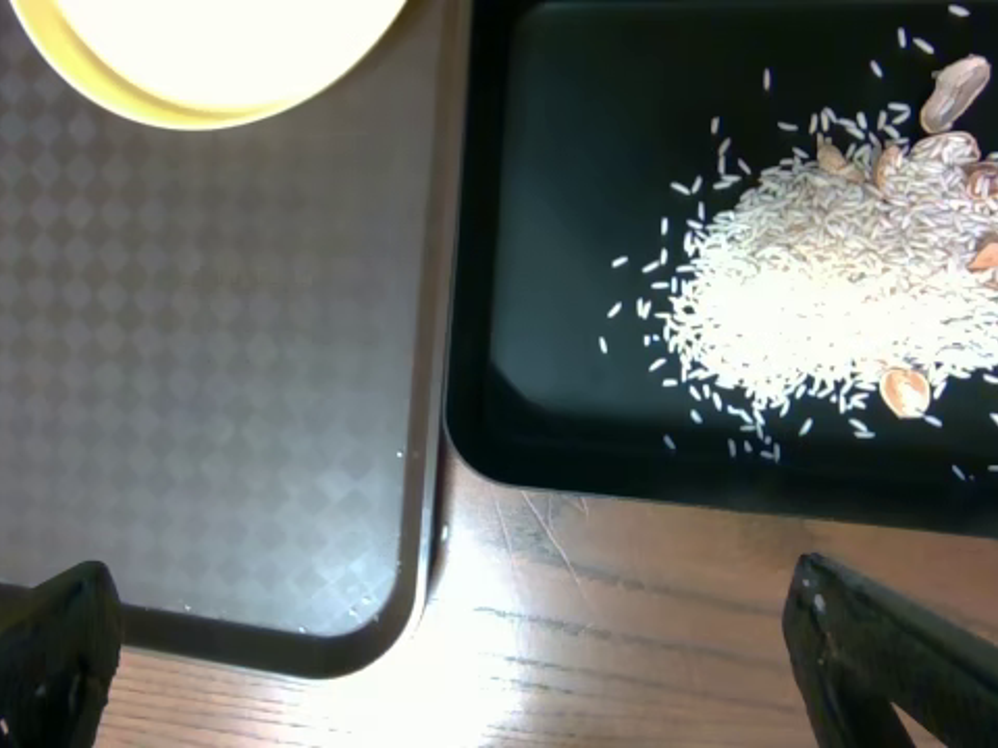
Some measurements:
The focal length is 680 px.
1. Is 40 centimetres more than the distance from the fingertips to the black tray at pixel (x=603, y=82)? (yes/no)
Yes.
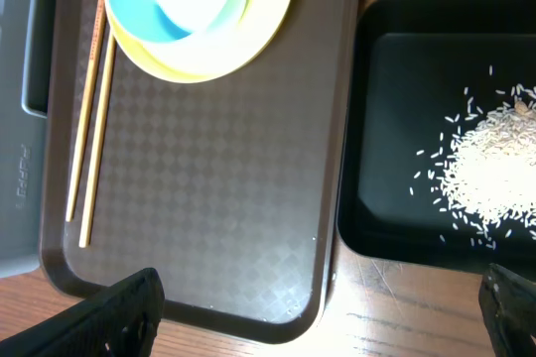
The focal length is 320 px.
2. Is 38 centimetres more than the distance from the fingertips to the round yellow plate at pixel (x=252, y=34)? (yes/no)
Yes.
